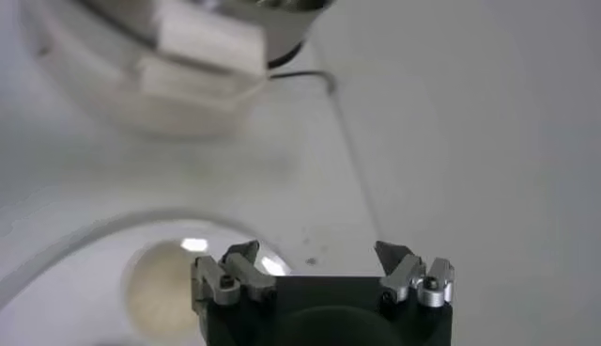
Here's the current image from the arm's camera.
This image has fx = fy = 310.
Compute the norm of the vector from the bun at 167,285 to the point at 179,126. about 18.5 centimetres
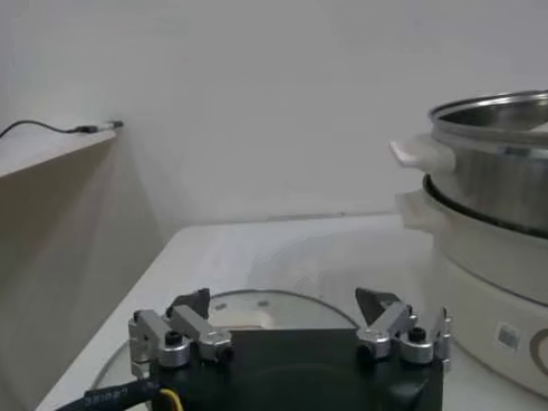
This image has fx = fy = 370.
Compute the norm of the vector from the point at 79,88 to the lid at 239,303. about 54.2 centimetres
